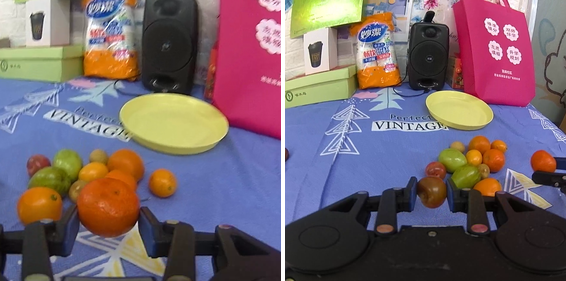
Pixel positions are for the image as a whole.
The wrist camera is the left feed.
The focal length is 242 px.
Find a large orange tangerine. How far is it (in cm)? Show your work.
Pixel: (108, 207)
Edges: (77, 207), (139, 207)
Apparent size = 139 - 77 = 62 px
Physical size ~ 3.4 cm
Distance from the camera = focal length * physical size / apparent size = 242 * 3.4 / 62 = 13.3 cm
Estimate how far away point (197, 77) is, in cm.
59.9
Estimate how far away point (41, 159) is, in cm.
28.9
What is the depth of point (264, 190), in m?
0.265
